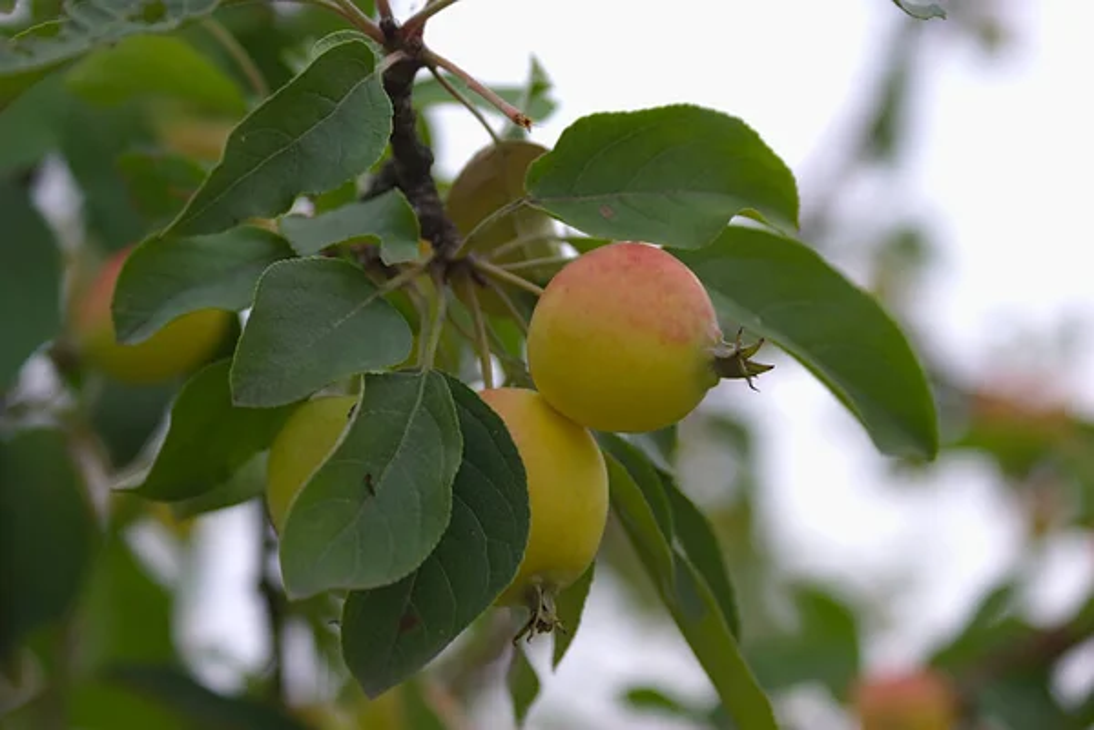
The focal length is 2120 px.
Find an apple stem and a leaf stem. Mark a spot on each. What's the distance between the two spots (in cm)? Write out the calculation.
Apple stem: pixel (480, 333), depth ≈ 40.9 cm
Leaf stem: pixel (478, 88), depth ≈ 39.0 cm
Offset in the image plane ≈ 4.5 cm
Depth offset = 40.9 - 39.0 = 1.9 cm
Straight-line distance = sqrt(offset in the image plane^2 + depth offset^2) = sqrt(4.5^2 + 1.9^2) = 4.9 cm
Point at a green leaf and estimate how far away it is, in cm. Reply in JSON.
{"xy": [454, 561], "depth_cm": 36.4}
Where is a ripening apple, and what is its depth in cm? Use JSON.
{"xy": [553, 499], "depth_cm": 36.8}
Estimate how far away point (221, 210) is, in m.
0.373
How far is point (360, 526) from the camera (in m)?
0.348
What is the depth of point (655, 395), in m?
0.367
